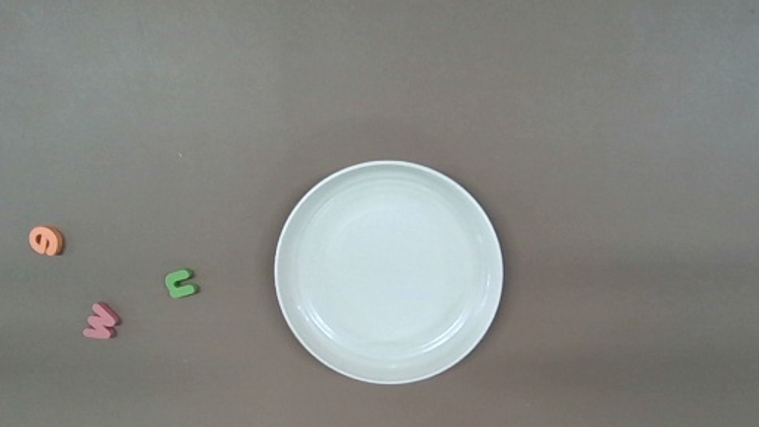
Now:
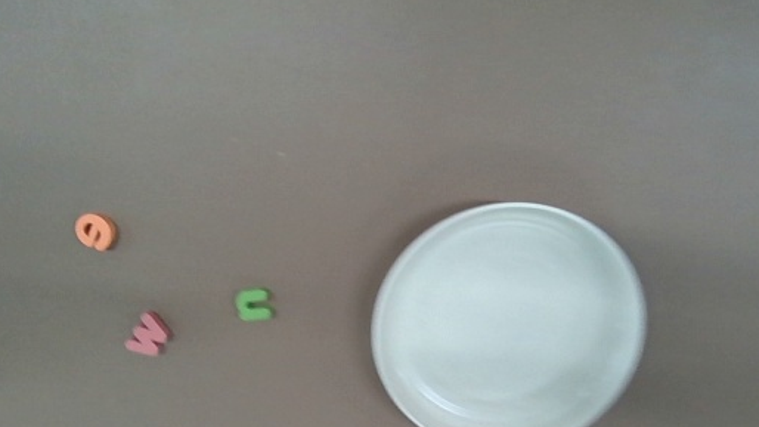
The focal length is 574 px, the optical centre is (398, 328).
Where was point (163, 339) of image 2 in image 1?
[113, 323]
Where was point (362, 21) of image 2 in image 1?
[223, 37]
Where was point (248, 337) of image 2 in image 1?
[182, 313]
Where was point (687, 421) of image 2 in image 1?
[572, 337]
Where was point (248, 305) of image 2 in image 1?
[176, 284]
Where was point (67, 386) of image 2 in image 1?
[43, 376]
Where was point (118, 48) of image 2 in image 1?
[40, 89]
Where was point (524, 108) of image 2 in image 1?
[367, 84]
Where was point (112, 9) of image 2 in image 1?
[30, 60]
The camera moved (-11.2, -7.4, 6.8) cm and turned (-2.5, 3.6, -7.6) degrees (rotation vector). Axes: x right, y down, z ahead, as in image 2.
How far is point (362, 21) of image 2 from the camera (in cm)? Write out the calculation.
In image 1: (223, 37)
Lens distortion: small
With the camera's turn undone = (223, 37) rotated by (2.5, -3.6, 7.6) degrees = (222, -26)
Parallax in x = 222 − 362 = -140 px
Pixels from centre = 222 − 398 = -176 px
Depth = (focal length × move right − pixels from centre × move ahead) ÷ parallax = (574 × (-11.2) − (-176) × 6.8) ÷ (-140) = (-6428.8 − (-1196.8)) ÷ (-140) = -5232 ÷ (-140) = 37.4 cm
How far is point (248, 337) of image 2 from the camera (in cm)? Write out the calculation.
In image 1: (182, 313)
Lens distortion: small
With the camera's turn undone = (182, 313) rotated by (2.5, -3.6, 7.6) degrees = (145, 255)
Parallax in x = 145 − 248 = -103 px
Pixels from centre = 145 − 398 = -253 px
Depth = (focal length × move right − pixels from centre × move ahead) ÷ parallax = (574 × (-11.2) − (-253) × 6.8) ÷ (-103) = (-6428.8 − (-1720.4)) ÷ (-103) = -4708.4 ÷ (-103) = 45.7 cm
